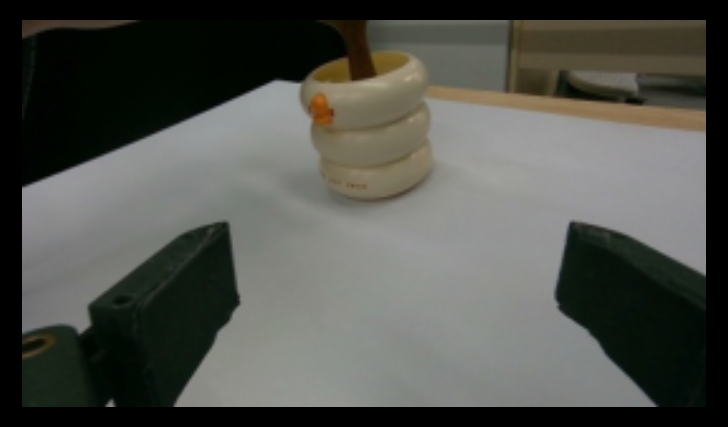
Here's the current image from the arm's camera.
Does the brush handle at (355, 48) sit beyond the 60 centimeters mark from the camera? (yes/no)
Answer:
no
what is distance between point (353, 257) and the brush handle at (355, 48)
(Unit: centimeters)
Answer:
15.9
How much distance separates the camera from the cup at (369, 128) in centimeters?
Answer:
26.0
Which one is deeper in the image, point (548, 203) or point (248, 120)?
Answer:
point (248, 120)
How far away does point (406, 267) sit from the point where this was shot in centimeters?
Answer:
23.2
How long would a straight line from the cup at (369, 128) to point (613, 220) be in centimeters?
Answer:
17.8
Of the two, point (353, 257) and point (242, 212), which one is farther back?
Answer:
point (242, 212)
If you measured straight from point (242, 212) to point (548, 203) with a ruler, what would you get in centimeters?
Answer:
25.5
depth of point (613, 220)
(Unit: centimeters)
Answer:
23.4
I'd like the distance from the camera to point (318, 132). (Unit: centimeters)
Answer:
27.5
